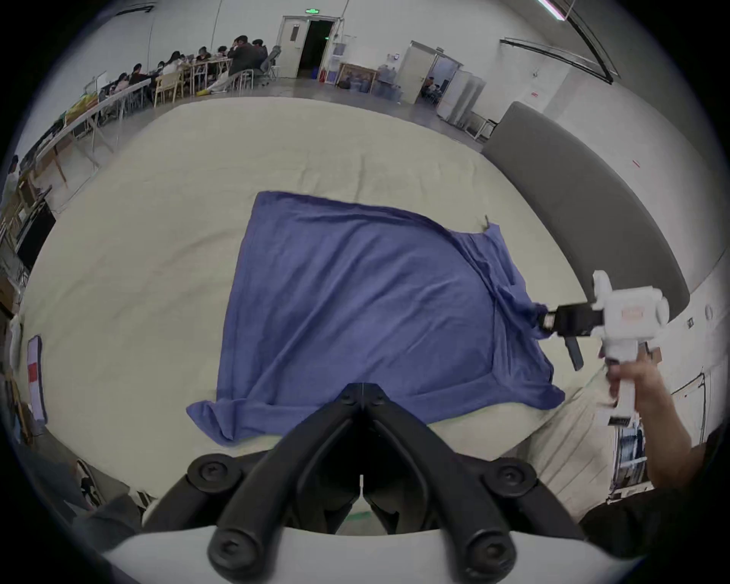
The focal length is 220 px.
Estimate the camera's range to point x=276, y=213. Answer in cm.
31.8 cm
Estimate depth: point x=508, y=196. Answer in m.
0.774 m
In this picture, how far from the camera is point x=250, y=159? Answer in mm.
380 mm
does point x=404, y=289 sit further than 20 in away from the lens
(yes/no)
no
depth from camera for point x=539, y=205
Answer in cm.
82.9 cm
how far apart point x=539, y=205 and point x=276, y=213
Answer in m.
1.222 m
